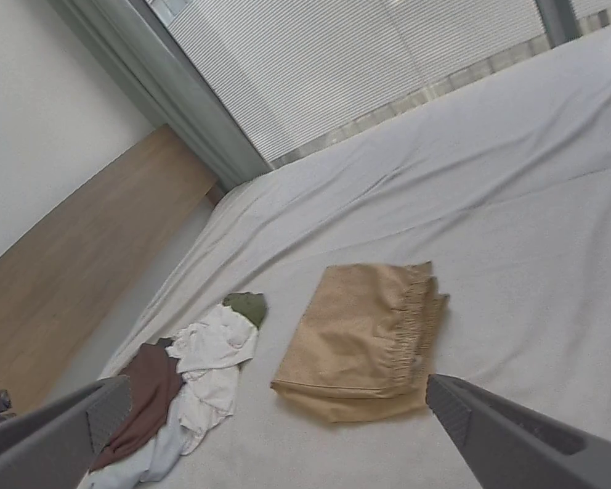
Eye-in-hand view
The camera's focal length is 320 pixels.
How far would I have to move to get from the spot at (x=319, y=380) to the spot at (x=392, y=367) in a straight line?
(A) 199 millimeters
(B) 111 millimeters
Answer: B
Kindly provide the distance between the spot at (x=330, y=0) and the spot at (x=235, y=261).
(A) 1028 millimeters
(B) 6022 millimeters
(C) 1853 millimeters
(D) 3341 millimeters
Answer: A
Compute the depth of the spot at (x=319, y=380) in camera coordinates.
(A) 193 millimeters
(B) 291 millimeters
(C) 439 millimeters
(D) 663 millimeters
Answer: C
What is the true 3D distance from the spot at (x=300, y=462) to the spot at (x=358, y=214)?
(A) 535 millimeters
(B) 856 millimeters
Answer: A
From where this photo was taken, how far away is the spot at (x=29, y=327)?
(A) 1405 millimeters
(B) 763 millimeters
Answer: B
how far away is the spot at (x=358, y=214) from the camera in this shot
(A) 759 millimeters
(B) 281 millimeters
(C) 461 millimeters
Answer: A
